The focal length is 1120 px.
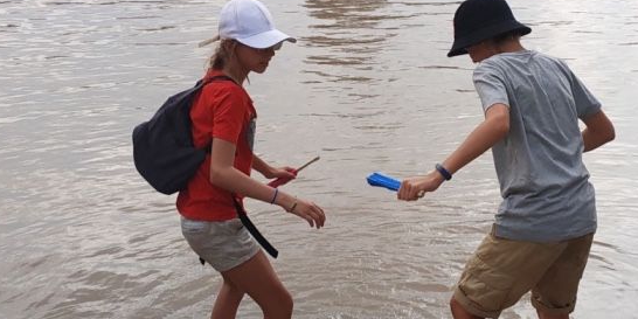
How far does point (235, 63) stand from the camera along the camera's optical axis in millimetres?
3468

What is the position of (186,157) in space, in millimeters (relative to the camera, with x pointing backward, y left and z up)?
(-3454, 399, 9)

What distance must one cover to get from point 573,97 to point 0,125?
5.56 metres

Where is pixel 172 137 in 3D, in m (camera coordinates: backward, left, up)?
(-3.47, 0.44, 0.07)

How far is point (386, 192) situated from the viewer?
6086 millimetres

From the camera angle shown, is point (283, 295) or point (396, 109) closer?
point (283, 295)

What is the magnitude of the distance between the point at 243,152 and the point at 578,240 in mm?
1068

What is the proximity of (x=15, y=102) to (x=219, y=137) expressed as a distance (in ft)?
18.3

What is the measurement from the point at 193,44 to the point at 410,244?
5164mm

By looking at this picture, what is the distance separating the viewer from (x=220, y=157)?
3.35m

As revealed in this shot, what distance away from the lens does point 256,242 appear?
3.71 metres

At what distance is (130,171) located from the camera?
22.3ft

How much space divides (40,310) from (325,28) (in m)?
6.12

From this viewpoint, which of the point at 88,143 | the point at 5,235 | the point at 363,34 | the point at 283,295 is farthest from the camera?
the point at 363,34

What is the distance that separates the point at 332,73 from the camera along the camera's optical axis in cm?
892

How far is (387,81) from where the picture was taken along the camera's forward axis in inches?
335

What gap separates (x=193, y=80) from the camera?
8.94 m

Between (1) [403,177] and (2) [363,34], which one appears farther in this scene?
(2) [363,34]

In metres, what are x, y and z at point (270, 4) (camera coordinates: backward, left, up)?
(-12.32, 0.53, 1.71)

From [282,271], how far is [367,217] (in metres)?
0.74

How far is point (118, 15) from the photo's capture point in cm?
1193

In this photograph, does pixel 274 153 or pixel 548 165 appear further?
pixel 274 153

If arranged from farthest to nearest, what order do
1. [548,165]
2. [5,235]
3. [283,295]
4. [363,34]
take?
[363,34] > [5,235] > [283,295] > [548,165]
